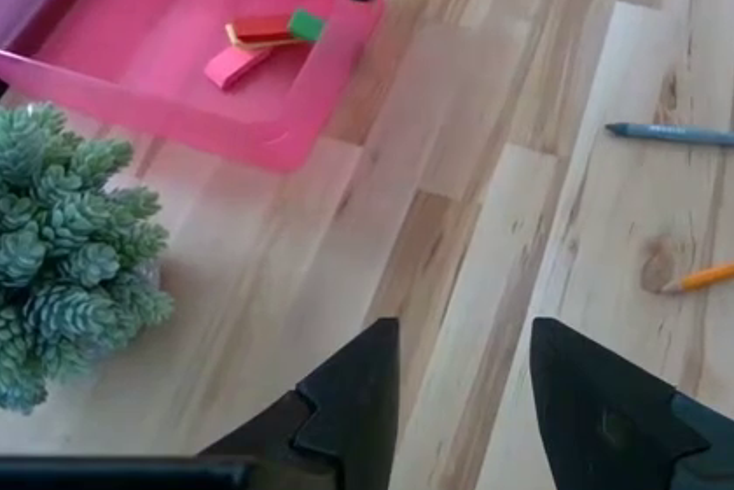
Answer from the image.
- Is it true that the pink eraser at pixel column 235, row 60 is anywhere but the left half of the image?
Options: yes | no
- no
- Suppose this photo were printed on window glass so it reads correctly from indoors. Seen from outdoors, is the small grey crayon at pixel column 685, row 135 to the right or left of the pink eraser at pixel column 235, row 60?
Options: left | right
- left
- If the hand sits mid-frame, which side of it, left or right, has more room to spare because of the small grey crayon at pixel column 685, row 135?
Options: left | right
- left
